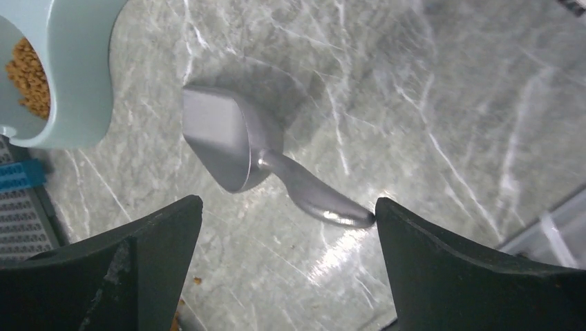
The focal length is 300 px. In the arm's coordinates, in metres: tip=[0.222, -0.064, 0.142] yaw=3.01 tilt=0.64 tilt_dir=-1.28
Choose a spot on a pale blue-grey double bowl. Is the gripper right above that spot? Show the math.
Pale blue-grey double bowl: pixel (65, 27)
Going straight down, the gripper lands at: (335, 143)
Gap right in the picture ≈ -0.237 m
Gap up in the picture ≈ 0.102 m
Picture right, in the arm's axes = (cos(yaw), sin(yaw)) = (cos(3.01), sin(3.01)) = (-0.991, 0.131)
Picture up, in the arm's axes = (-sin(yaw), cos(yaw)) = (-0.131, -0.991)
Move = gap right × picture right + gap up × picture up = -0.237 × (-0.991, 0.131) + 0.102 × (-0.131, -0.991) = (0.222, -0.132) m
Goal = tip + move = (0.222, -0.064) + (0.222, -0.132) = (0.444, -0.196) m
Length of the move = √(0.222² + (-0.132)²) = 0.258 m
Lined up (within 0.02 m)? 0.258 ≥ 0.02, so no
